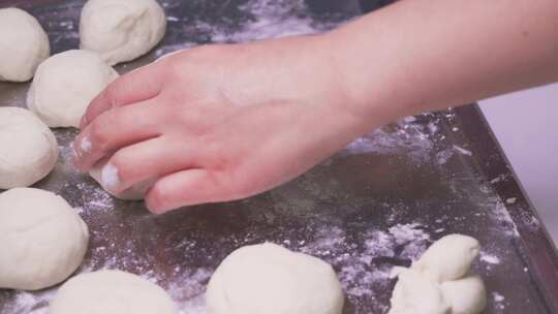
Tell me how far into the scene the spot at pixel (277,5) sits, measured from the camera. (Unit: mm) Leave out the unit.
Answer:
709
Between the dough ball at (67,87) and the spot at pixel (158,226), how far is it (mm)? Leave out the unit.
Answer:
106
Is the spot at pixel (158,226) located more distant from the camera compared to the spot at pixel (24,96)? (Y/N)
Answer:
N
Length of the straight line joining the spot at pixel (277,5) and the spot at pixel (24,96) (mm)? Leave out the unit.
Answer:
181
